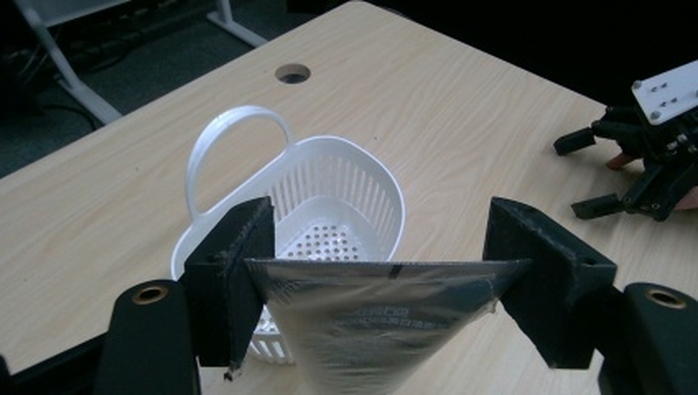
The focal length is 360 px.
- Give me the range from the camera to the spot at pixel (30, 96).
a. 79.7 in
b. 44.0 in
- b
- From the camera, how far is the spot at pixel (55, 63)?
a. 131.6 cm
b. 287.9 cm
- a
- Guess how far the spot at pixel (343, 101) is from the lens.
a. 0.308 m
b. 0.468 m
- b
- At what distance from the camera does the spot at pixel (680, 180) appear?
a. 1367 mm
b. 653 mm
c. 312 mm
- c
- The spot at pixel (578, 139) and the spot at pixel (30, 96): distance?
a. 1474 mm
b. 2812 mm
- a
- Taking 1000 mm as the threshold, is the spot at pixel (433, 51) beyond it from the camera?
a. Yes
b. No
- b
